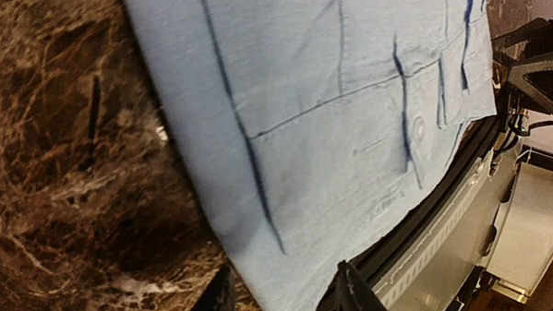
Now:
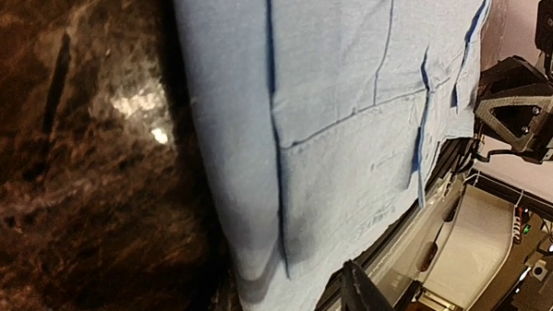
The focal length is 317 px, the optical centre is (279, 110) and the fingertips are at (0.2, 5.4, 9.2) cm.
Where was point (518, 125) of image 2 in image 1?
out of view
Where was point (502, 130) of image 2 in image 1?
[540, 97]
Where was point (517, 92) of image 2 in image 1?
[550, 57]
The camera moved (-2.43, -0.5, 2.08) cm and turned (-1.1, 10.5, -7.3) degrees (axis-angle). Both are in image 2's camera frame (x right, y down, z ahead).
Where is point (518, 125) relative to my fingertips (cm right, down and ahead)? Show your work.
Same point in image 1: out of view, so can't triangulate
Depth ≈ 23.0 cm
Right of the camera ≈ 21.6 cm
Down from the camera ≈ 1.4 cm
From the fingertips = (right, down, depth) − fingertips = (21.6, 1.4, 23.0) − (0.2, 5.4, 9.2) = (21.4, -4.0, 13.8) cm
Between the fingers? no
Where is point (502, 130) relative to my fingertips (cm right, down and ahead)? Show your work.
Same point in image 1: (540, 97)
Lens distortion: too large to triangulate
Depth ≈ 23.4 cm
Right of the camera ≈ 19.9 cm
Down from the camera ≈ 1.8 cm
From the fingertips = (right, down, depth) − fingertips = (19.9, 1.8, 23.4) − (0.2, 5.4, 9.2) = (19.7, -3.6, 14.2) cm
Between the fingers? no
